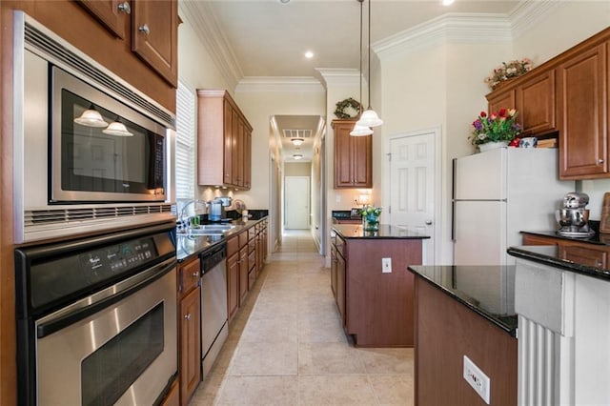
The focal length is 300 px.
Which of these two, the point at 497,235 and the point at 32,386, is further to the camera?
the point at 497,235

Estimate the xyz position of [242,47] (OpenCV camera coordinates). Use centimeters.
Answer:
(-93, -231, 448)

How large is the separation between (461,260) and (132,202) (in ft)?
11.6

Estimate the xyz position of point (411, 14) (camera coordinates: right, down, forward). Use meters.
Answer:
(1.30, -2.30, 3.68)

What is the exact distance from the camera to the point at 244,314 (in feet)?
10.3

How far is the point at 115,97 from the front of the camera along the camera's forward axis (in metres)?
0.99

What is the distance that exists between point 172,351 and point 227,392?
2.49ft

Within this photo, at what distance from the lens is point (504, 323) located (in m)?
0.74

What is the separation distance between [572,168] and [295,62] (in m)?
3.98

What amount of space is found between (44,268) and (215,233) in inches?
86.6

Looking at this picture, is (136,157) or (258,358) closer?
(136,157)

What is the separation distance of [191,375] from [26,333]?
1.17 meters

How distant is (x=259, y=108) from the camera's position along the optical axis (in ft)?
19.2

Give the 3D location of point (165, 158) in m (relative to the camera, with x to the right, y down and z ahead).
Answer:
(-0.63, -0.20, 1.36)

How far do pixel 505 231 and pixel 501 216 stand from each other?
141 millimetres

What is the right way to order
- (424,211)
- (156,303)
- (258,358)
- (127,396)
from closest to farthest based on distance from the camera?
(127,396) < (156,303) < (258,358) < (424,211)

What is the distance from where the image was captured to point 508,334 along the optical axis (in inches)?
28.9

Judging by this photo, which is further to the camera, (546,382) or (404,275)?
(404,275)

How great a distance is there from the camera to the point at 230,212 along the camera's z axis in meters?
5.01

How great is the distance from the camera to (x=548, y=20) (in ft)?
10.6

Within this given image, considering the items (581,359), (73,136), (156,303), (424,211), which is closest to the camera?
(581,359)

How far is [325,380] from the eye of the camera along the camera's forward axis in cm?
203

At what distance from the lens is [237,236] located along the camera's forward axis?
2.94m
